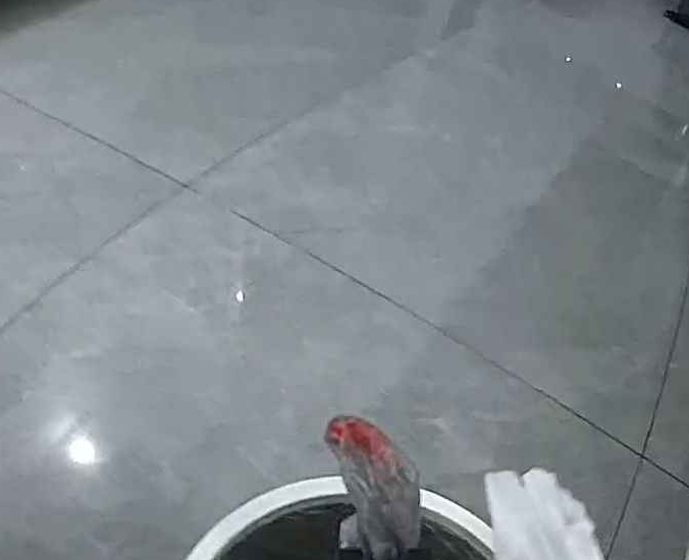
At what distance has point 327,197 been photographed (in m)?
1.038

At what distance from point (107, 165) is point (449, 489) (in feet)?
2.495

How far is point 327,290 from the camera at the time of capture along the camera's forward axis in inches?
34.89

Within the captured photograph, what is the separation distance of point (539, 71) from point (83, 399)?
1488mm

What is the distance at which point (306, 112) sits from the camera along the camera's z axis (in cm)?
122.2

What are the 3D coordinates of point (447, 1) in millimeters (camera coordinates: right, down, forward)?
(323, -946, 1931)

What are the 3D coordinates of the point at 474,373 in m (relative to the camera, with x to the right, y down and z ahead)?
(0.176, 0.125, 0.830)

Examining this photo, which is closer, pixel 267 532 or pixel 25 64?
pixel 267 532

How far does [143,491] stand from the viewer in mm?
626

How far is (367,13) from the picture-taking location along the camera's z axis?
1.693 m

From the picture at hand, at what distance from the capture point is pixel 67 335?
753 mm

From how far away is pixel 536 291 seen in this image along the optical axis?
0.974 m

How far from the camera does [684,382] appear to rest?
2.981 feet

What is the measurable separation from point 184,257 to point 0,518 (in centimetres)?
44.6

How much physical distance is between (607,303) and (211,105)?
32.48 inches

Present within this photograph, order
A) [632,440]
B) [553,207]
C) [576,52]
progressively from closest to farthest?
[632,440], [553,207], [576,52]

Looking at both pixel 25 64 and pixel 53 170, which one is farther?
pixel 25 64

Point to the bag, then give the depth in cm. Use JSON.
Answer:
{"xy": [547, 533], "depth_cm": 21.6}
